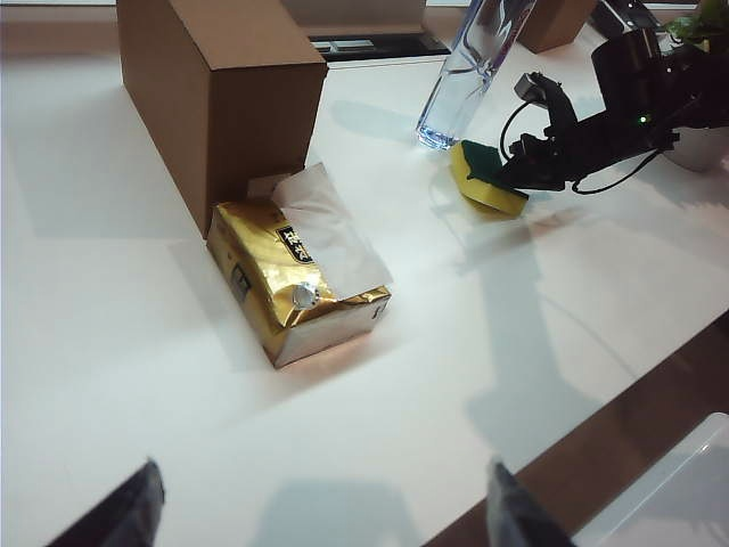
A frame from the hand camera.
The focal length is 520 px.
> Is the pale bin at (x=684, y=491) more in the foreground than the spot at (x=575, y=228)? Reply YES or NO.
YES
> Need to know the nearer one: the spot at (x=443, y=128) or the spot at (x=76, y=256).
spot at (x=76, y=256)
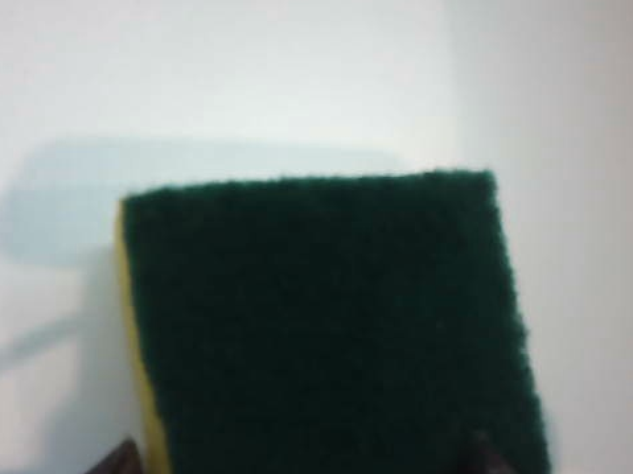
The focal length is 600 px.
> Is the sponge at (x=332, y=354) more in the foreground than the spot at (x=159, y=4)? Reply YES or NO.
YES
> Need to know the nearer one: the spot at (x=36, y=75) or the spot at (x=596, y=437).
spot at (x=36, y=75)
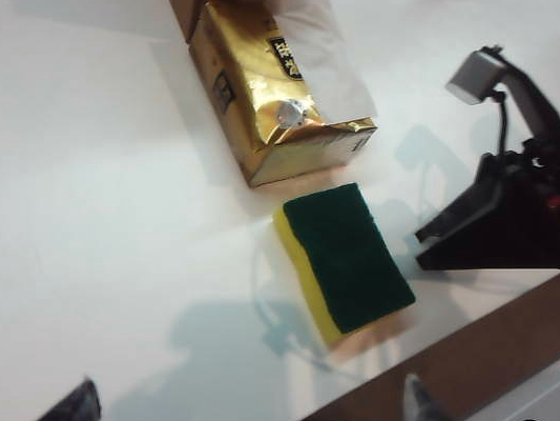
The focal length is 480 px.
> Is the sponge at (x=346, y=259) more in the foreground than the spot at (x=461, y=163)? Reply YES or NO.
YES
> Need to know the nearer one: the spot at (x=8, y=25) or the spot at (x=86, y=378).
spot at (x=86, y=378)
